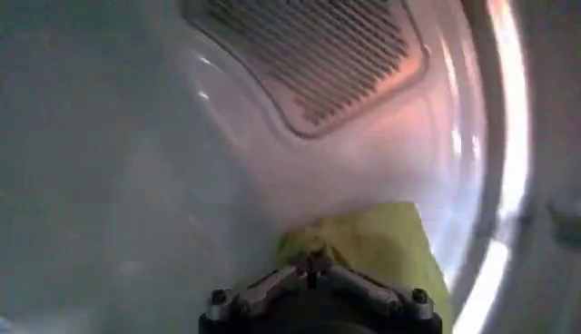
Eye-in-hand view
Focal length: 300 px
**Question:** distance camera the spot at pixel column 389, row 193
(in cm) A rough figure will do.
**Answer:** roughly 24 centimetres

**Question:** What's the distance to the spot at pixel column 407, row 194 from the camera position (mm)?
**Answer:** roughly 241 millimetres

